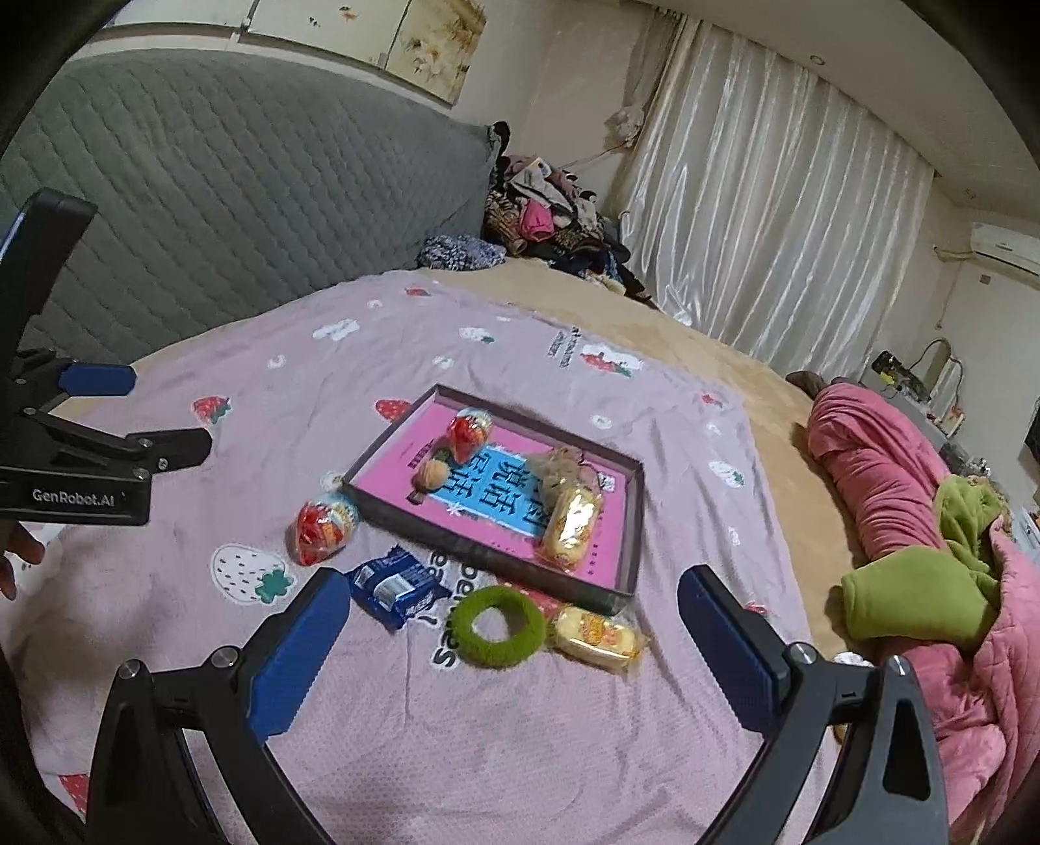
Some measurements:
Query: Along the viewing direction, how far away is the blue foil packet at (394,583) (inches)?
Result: 11.8 inches
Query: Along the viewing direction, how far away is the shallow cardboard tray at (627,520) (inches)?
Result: 18.1 inches
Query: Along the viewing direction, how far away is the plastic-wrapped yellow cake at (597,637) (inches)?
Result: 12.0 inches
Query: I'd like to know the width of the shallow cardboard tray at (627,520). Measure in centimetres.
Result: 31.9 centimetres
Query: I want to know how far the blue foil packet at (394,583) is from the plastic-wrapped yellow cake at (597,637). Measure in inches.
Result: 6.8 inches
